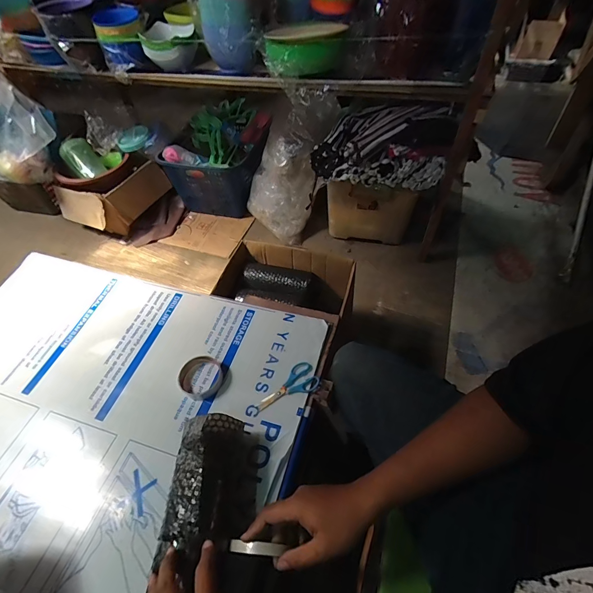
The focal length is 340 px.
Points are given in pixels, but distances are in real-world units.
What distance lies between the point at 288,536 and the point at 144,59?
1354mm

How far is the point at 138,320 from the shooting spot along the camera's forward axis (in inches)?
29.29

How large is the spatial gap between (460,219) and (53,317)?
1.552 meters

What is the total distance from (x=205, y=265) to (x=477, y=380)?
1128mm

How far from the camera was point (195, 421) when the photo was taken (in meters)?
0.507

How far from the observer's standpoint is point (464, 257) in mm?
1376

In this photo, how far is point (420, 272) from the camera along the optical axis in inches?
53.73

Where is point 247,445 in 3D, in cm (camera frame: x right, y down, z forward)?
(-8.2, 25.3, 56.9)

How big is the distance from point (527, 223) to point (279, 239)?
1.109 metres

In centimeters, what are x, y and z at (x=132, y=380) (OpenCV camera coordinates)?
(-31.8, 16.3, 64.9)

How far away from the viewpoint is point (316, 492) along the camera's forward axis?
0.401 metres

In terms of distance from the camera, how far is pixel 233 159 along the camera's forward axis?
1.547m

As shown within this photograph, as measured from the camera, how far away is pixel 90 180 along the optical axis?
1459mm

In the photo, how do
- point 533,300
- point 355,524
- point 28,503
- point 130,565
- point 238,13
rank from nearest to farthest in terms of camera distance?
point 355,524, point 130,565, point 28,503, point 238,13, point 533,300

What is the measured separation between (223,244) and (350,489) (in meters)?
1.276

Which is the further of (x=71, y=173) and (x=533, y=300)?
(x=71, y=173)

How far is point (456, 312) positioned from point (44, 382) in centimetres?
124.7

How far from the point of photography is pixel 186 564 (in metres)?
0.394

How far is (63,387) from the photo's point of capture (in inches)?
25.87

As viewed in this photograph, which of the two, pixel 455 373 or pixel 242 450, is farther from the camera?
pixel 455 373

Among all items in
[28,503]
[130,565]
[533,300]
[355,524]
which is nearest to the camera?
[355,524]

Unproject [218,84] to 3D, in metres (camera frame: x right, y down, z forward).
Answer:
(-0.258, -0.703, 1.112)

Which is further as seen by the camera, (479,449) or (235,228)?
(235,228)
